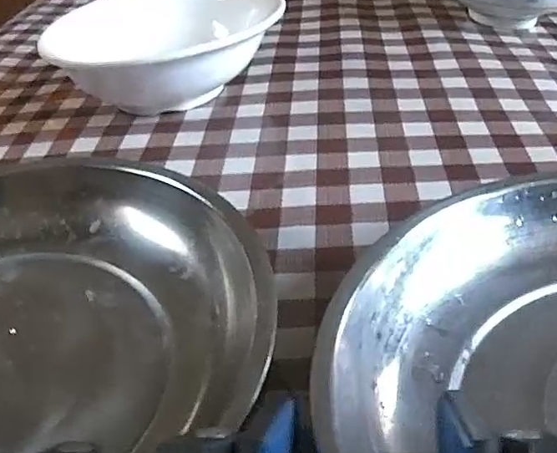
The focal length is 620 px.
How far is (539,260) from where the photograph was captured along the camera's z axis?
21.1 centimetres

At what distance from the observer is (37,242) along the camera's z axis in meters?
0.262

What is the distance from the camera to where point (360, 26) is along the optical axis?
46.1 centimetres

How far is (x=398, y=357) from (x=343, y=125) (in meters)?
0.179

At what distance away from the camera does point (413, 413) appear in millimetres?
167

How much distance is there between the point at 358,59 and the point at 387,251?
247 millimetres

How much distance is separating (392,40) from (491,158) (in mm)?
175

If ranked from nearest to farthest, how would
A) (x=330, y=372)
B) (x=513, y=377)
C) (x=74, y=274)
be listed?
(x=330, y=372), (x=513, y=377), (x=74, y=274)

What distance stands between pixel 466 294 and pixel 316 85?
20.9 centimetres

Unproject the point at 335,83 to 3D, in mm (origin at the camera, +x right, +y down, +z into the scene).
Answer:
(34, -88, 376)

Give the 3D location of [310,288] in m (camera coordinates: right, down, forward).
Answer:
(0.012, 0.023, 0.232)

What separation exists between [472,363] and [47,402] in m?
0.140

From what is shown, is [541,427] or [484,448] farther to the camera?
[541,427]

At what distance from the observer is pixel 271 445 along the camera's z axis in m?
0.107

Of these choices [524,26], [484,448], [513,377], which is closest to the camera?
[484,448]

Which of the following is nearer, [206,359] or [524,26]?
[206,359]

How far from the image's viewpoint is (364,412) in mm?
156

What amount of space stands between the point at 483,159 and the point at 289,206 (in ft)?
0.329

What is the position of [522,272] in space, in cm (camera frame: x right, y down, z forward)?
(8.6, 1.6, 20.8)

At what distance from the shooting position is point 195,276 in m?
0.226

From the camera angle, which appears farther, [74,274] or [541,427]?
[74,274]

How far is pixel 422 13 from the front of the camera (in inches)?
19.01

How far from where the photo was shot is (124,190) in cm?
26.0
